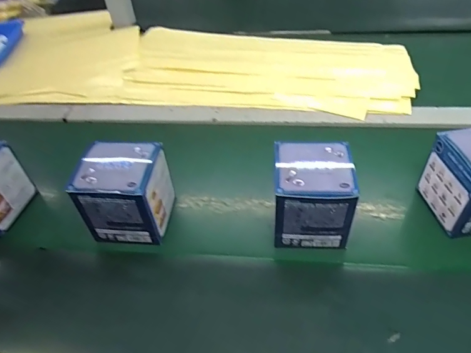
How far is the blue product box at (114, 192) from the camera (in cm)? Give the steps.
Edges: (67, 192), (175, 193)
Real span ~ 12.7 cm
Span in pixels = sqrt((175 - 67)**2 + (193 - 192)**2) = 108 px
Focal length ~ 370 px
Distance from the camera = focal length * real span / span in pixels = 370 * 12.7 / 108 = 43.5 cm
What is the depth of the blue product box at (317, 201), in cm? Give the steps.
Edges: (316, 142), (316, 248)
Real span ~ 11.8 cm
Span in pixels = 248 - 142 = 106 px
Distance from the camera = focal length * real span / span in pixels = 370 * 11.8 / 106 = 41.2 cm
